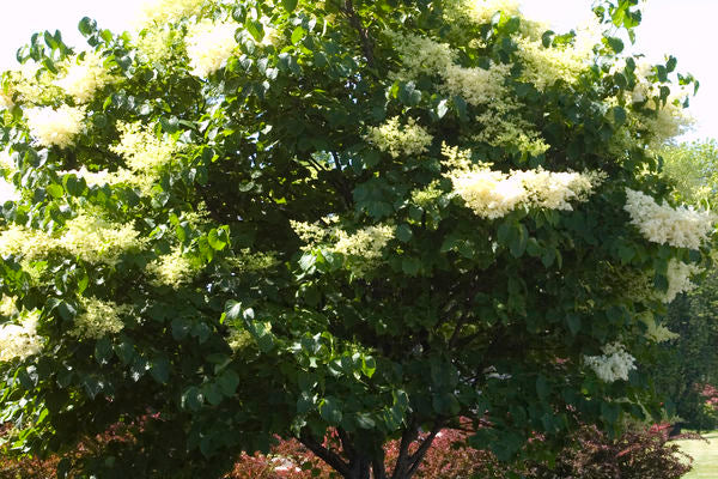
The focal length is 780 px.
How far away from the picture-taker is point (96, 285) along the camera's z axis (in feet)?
12.5

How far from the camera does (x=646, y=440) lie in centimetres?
793

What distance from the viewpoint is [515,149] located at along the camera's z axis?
159 inches

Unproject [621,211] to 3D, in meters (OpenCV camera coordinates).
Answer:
(1.49, -0.16, 4.41)

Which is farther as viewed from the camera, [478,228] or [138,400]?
[138,400]

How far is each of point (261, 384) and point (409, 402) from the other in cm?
86

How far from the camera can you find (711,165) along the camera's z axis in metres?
19.5

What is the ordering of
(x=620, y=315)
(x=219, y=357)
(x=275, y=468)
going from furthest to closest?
(x=275, y=468)
(x=620, y=315)
(x=219, y=357)

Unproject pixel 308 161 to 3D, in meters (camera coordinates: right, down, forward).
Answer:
(-0.33, -0.51, 5.02)

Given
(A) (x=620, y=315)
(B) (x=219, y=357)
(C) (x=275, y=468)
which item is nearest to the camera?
(B) (x=219, y=357)

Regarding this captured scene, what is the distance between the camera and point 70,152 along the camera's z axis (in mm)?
4590

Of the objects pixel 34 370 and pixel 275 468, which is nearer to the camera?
pixel 34 370

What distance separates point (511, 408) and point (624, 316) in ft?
2.78

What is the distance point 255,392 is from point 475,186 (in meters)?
1.63

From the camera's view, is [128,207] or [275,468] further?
[275,468]

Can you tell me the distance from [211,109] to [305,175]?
1000 mm

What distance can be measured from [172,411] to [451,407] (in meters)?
1.67

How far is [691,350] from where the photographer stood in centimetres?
2411

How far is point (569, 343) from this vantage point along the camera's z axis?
4.55 m

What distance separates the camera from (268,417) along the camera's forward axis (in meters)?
4.03

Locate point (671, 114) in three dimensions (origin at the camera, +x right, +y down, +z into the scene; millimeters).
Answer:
(1924, -769, 4781)

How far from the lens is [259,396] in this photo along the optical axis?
4.14 meters

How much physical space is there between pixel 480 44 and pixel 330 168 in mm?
1344
